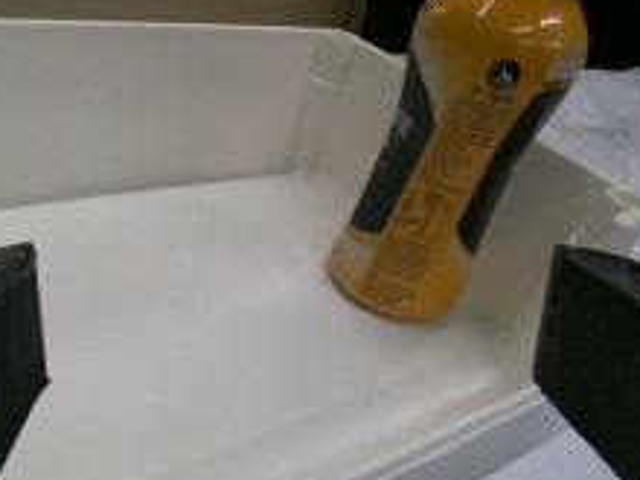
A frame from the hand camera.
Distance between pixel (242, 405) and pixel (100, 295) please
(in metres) 0.077 m.
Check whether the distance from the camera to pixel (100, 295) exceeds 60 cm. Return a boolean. False
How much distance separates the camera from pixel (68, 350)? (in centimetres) 22.0 cm.
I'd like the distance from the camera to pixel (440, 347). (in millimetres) 276 mm.
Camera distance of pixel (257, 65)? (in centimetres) 33.0 cm.
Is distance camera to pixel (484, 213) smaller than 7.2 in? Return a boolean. False
